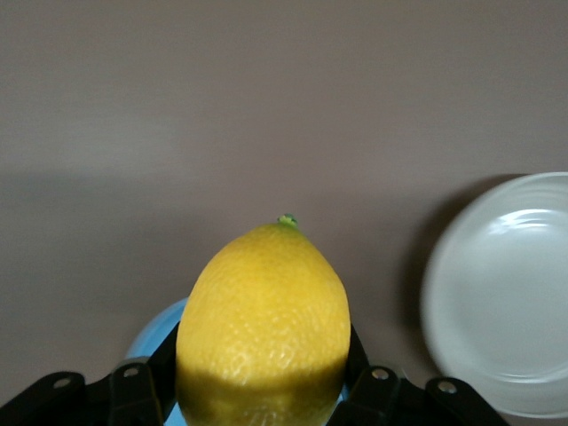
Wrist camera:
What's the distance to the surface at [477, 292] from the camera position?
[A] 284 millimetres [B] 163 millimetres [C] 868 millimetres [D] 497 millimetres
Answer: A
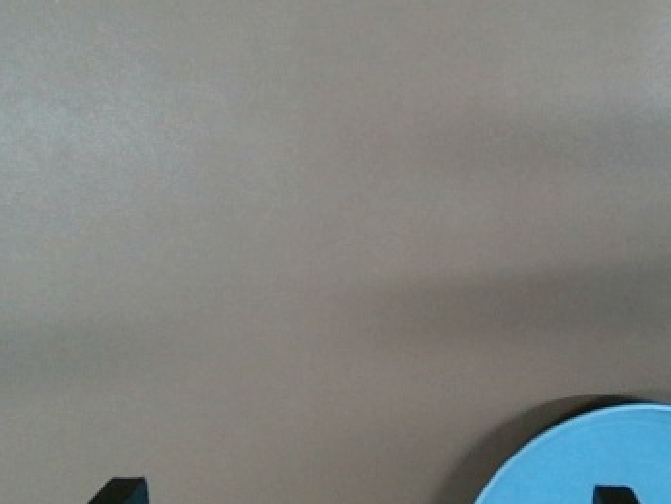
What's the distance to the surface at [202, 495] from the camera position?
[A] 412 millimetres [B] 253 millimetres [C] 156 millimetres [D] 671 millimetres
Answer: A
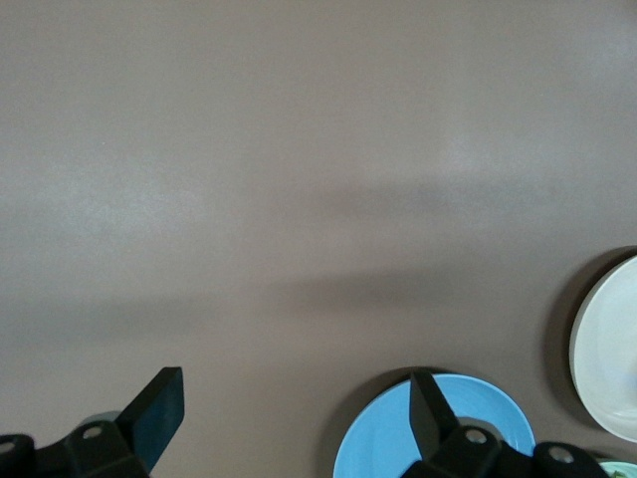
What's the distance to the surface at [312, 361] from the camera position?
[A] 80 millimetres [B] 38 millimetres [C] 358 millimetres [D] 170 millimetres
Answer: C
